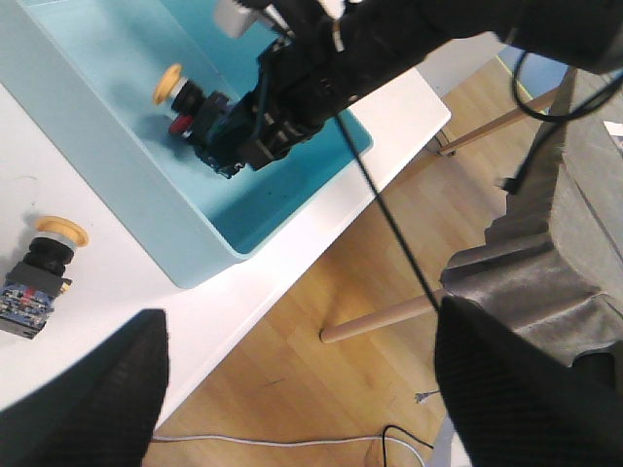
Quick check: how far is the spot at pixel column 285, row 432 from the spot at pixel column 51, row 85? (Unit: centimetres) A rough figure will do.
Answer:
118
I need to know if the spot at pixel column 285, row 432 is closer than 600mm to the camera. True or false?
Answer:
false
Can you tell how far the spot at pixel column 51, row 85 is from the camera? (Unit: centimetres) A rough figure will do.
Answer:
35
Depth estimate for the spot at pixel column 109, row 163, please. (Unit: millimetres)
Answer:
363
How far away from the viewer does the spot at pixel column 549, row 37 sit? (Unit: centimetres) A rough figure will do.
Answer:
26
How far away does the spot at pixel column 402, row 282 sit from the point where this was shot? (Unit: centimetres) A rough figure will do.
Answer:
186
